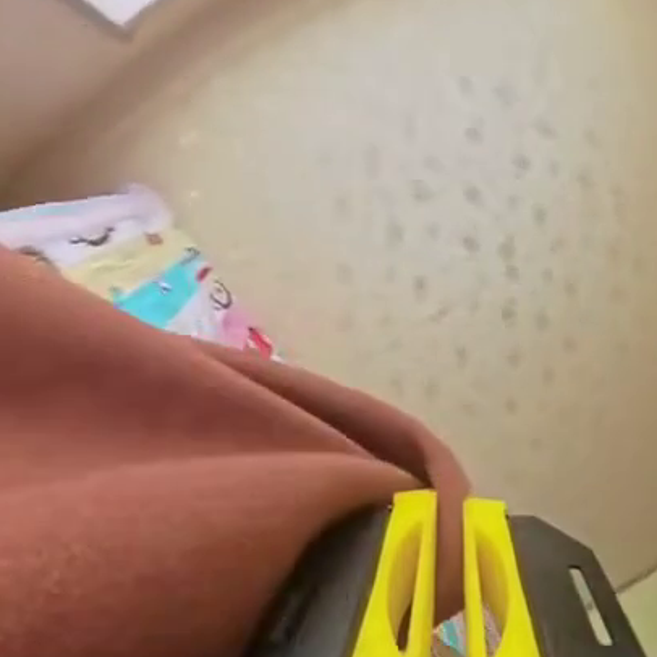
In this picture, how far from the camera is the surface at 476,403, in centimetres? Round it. 191 centimetres
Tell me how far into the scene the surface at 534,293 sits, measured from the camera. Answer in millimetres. 1775 millimetres
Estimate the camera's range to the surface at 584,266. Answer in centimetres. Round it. 174 centimetres
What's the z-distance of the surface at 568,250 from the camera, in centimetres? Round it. 172 centimetres
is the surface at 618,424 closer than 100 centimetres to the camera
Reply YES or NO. NO
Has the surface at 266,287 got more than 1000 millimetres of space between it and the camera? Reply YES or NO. YES
